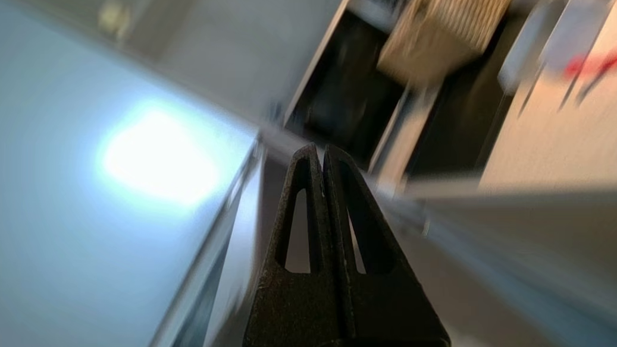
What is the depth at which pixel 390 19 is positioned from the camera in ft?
3.299

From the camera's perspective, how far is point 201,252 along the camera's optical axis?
28.50 inches

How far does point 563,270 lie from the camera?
0.953m

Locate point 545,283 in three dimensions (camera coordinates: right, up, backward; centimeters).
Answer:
(53.3, -24.8, -89.8)

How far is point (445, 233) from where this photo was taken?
0.816 metres

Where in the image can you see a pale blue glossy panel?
(25, 191)

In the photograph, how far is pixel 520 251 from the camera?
35.71 inches

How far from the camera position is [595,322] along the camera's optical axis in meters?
0.884

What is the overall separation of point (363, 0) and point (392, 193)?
51.2cm

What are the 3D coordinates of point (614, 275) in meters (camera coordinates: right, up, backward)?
(0.755, -0.252, -0.991)

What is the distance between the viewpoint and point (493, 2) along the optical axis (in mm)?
679

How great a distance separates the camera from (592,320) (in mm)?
876

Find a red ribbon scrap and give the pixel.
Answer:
(614, 56)
